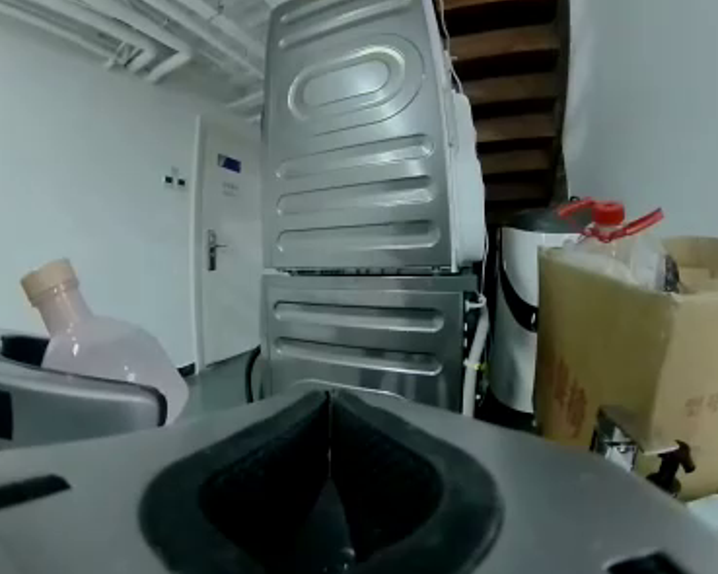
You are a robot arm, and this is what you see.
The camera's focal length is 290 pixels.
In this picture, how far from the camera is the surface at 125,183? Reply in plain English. Around 58.0 inches.
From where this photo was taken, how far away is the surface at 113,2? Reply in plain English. It's about 31.4 inches away.
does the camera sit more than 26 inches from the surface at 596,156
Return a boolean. true
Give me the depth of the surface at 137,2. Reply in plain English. It's 35.4 inches away.
